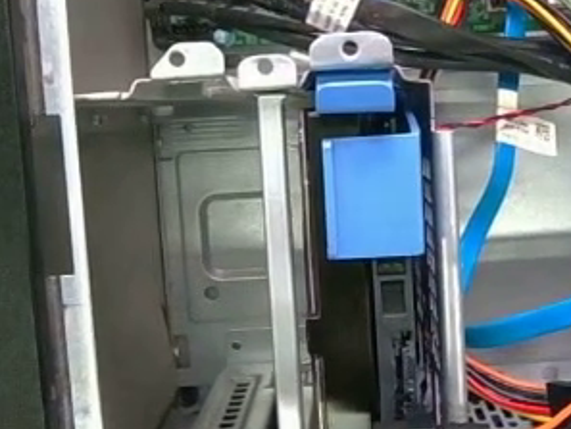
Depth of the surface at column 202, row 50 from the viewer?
around 6.3 in
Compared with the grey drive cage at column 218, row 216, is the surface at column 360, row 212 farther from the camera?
nope
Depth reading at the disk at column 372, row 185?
around 6.4 in
